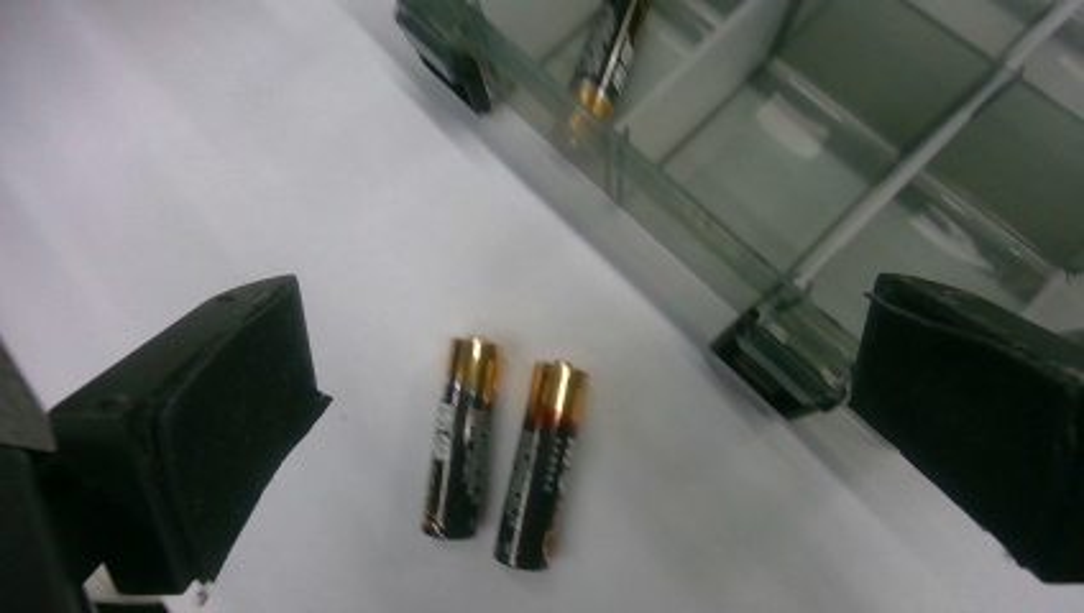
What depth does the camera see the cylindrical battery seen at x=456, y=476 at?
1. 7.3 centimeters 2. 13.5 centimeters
2
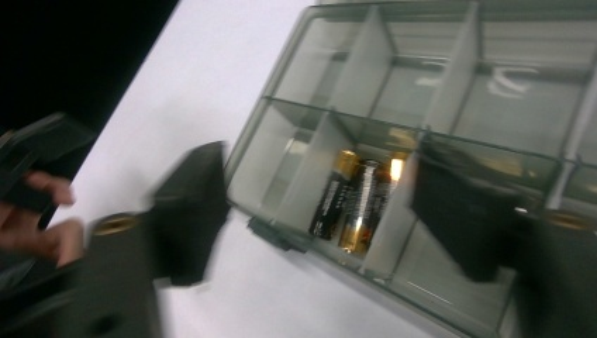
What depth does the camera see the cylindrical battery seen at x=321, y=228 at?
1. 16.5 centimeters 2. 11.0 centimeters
1
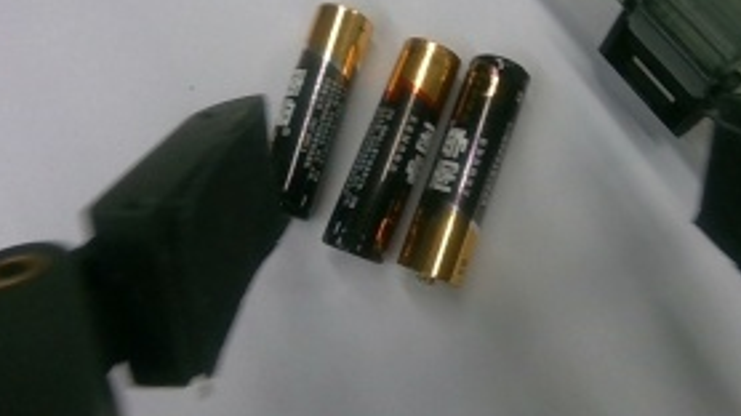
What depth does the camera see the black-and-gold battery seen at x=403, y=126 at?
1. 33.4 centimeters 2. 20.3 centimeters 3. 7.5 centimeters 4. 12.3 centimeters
4
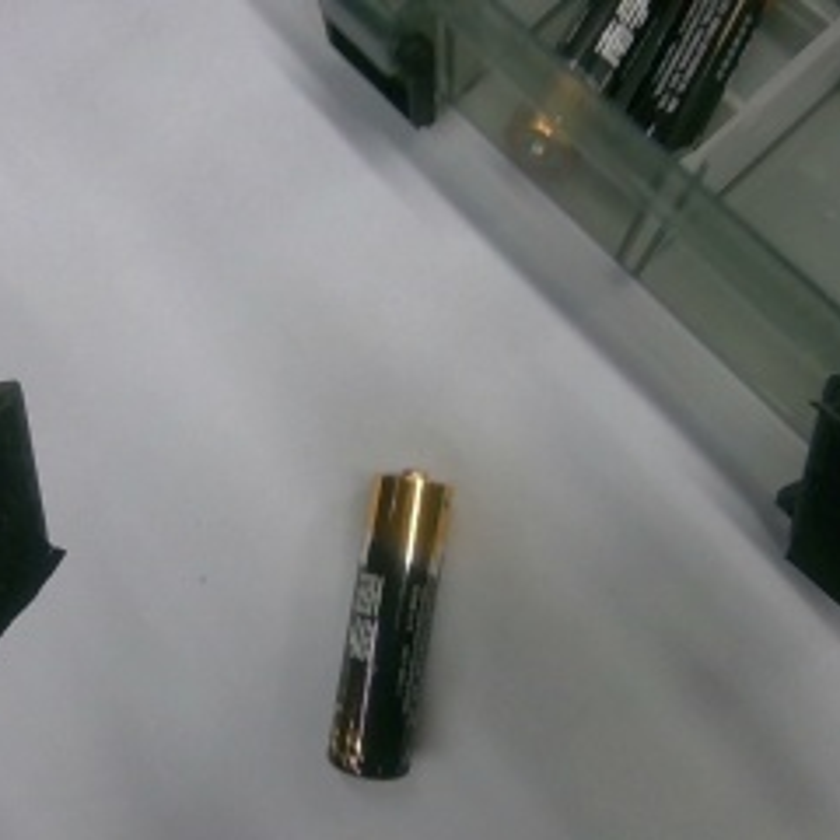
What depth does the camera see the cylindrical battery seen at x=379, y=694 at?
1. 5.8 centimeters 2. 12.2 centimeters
2
